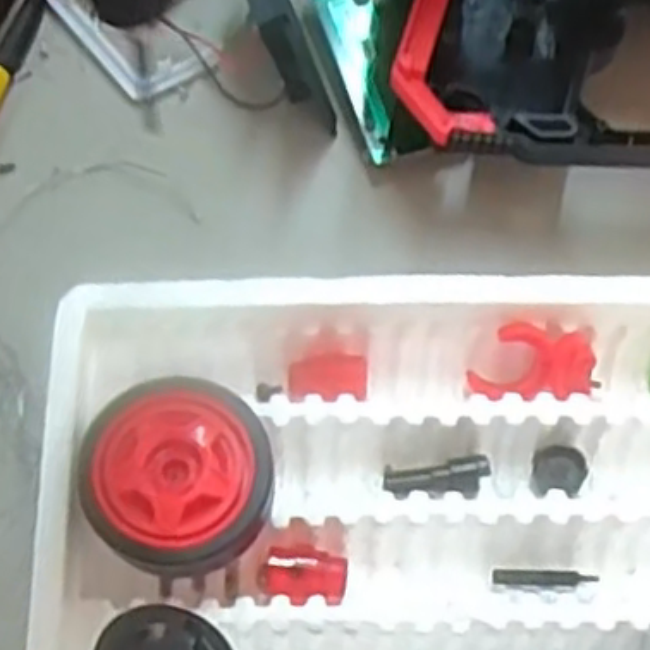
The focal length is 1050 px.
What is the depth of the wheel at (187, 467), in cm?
31.6
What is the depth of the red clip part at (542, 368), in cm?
35.0
